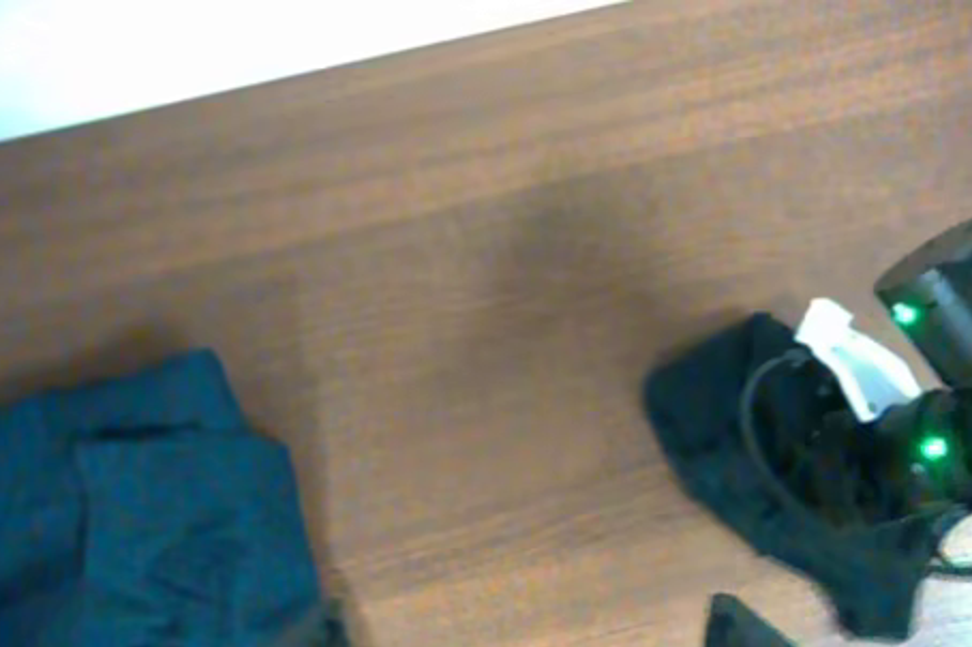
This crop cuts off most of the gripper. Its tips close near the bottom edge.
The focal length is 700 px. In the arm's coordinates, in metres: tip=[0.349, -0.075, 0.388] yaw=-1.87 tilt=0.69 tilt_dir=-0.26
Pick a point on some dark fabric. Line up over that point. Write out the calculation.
Dark fabric: at (866, 564)
Going straight down, the gripper lands at: (548, 567)
Offset right in the picture ≈ 0.207 m
Offset up in the picture ≈ 0.003 m
Picture right, in the arm's axes = (cos(yaw), sin(yaw)) = (cos(-1.87), sin(-1.87)) = (-0.295, -0.956)
Picture up, in the arm's axes = (-sin(yaw), cos(yaw)) = (0.956, -0.295)
Move = offset right × picture right + offset up × picture up = 0.207 × (-0.295, -0.956) + 0.003 × (0.956, -0.295) = (-0.058, -0.199) m
Target = tip + move = (0.349, -0.075) + (-0.058, -0.199) = (0.291, -0.274) m
Length of the move = √((-0.058)² + (-0.199)²) = 0.207 m
Lined up to begin with (within 0.02 m)? 0.207 ≥ 0.02, so no
